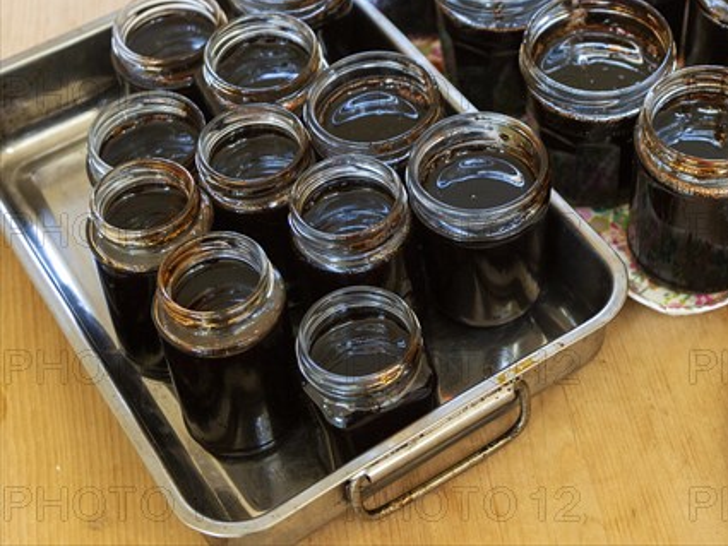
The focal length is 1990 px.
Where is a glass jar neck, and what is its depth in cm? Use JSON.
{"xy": [596, 35], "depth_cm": 95.6}
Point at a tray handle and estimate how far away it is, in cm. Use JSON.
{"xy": [437, 447], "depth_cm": 87.1}
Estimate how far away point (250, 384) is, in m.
0.852
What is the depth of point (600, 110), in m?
0.916
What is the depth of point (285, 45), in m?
0.955
